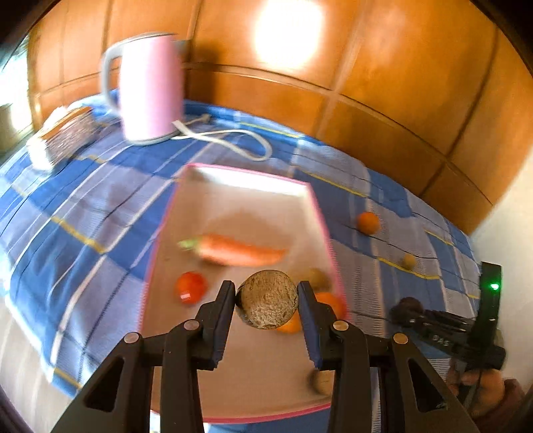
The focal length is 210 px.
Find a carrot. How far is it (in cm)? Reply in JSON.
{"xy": [217, 248], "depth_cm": 19.6}
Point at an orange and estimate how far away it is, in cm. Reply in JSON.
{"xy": [367, 221], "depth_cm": 30.8}
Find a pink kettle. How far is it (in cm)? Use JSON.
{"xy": [150, 77], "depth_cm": 25.4}
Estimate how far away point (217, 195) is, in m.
0.286
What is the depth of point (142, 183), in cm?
27.4
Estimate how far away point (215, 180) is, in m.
0.298
